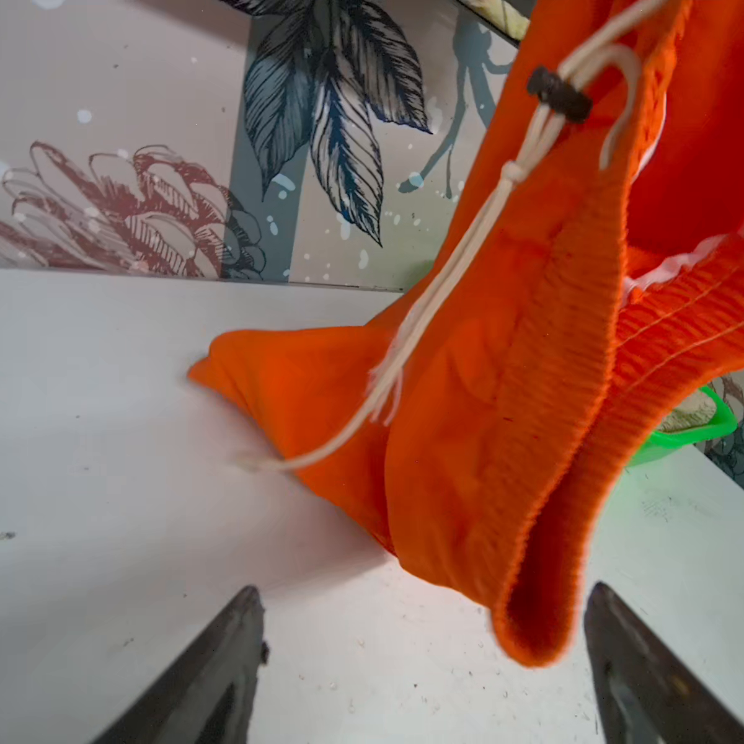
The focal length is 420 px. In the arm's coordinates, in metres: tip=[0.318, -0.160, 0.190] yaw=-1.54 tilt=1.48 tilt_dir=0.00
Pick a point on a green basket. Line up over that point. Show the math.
Green basket: at (661, 442)
Going straight down, the gripper lands: below the picture
Gap right in the picture ≈ 0.300 m
Gap up in the picture ≈ 0.261 m
Picture right, in the arm's axes = (cos(yaw), sin(yaw)) = (cos(-1.54), sin(-1.54)) = (0.031, -1.000)
Picture up, in the arm's axes = (-sin(yaw), cos(yaw)) = (1.000, 0.031)
Move = gap right * picture right + gap up * picture up = 0.300 * (0.031, -1.000) + 0.261 * (1.000, 0.031) = (0.270, -0.292) m
Target = tip + move = (0.318, -0.160) + (0.270, -0.292) = (0.588, -0.452) m
Distance to move = sqrt(0.270^2 + (-0.292)^2) = 0.398 m
Already lined up (within 0.02 m)? 0.398 >= 0.02, so no
